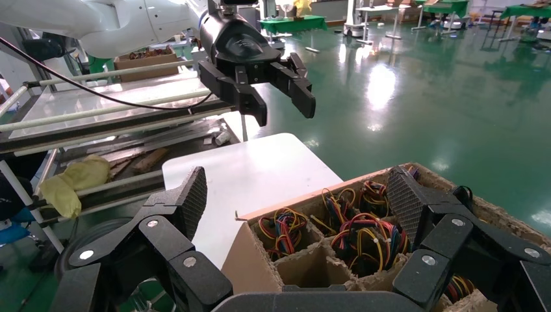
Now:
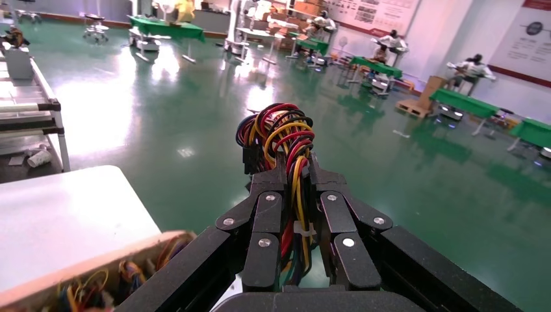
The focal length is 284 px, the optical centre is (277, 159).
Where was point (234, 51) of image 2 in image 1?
[355, 33]
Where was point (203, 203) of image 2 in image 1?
hidden
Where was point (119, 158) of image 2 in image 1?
hidden
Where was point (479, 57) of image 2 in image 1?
out of view
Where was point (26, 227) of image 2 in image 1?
[241, 177]
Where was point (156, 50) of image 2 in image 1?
[282, 47]
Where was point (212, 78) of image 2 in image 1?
[334, 65]
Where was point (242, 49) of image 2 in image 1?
[362, 30]
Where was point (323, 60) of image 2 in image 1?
[460, 23]
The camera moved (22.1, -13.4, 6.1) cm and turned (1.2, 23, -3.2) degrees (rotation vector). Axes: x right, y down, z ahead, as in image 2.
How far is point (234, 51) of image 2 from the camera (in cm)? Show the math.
In image 1: (355, 33)
Lens distortion: small
With the camera's turn undone = (355, 33) rotated by (-1.2, -23, 3.2) degrees = (245, 45)
Disparity in x = 245 − 234 = 11 px
Pixels from centre = 245 − 277 = -32 px
Depth = (focal length × move right − pixels from centre × move ahead) ÷ disparity = (284 × 22.1 − (-32) × 6.1) ÷ 11 = (6276.4 − (-195.2)) ÷ 11 = 6471.6 ÷ 11 = 588.3 cm
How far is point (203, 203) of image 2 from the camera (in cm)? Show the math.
In image 1: hidden, so can't triangulate
Depth ≈ 205.5 cm
